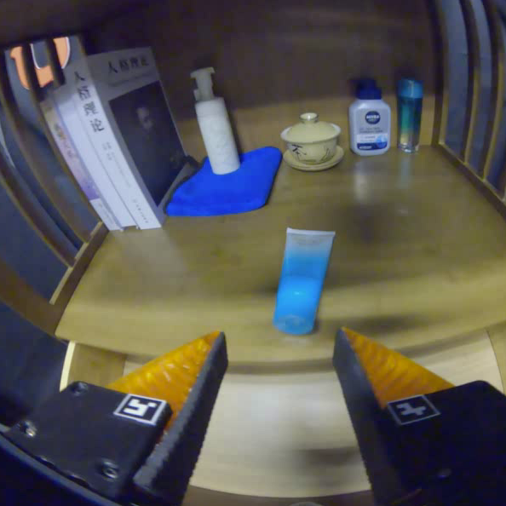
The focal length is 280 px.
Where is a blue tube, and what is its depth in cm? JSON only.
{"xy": [302, 281], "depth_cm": 21.4}
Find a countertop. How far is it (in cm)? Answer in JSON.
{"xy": [432, 257], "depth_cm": 24.4}
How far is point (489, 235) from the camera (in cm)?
24.8
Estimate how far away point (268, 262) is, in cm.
27.3
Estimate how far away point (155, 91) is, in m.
0.319
